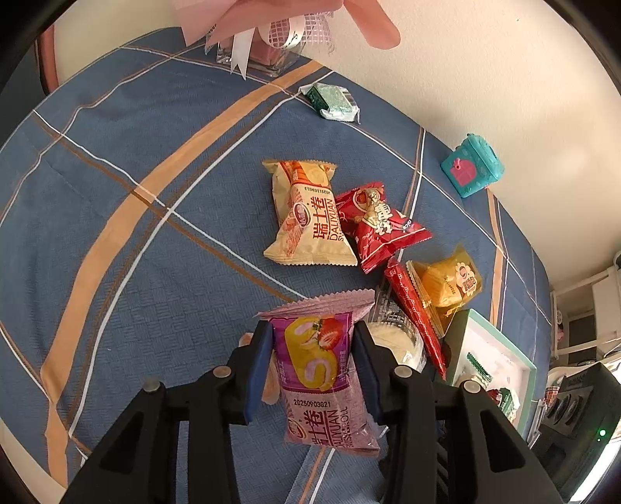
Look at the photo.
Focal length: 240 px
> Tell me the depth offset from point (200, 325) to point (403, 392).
about -0.081 metres
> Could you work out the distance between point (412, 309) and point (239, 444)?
about 0.166 metres
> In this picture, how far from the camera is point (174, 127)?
about 0.185 metres
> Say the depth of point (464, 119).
about 0.303 metres
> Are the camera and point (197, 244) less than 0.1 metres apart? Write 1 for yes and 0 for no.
0
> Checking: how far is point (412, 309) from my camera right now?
about 0.170 metres
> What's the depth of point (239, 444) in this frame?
about 0.130 metres
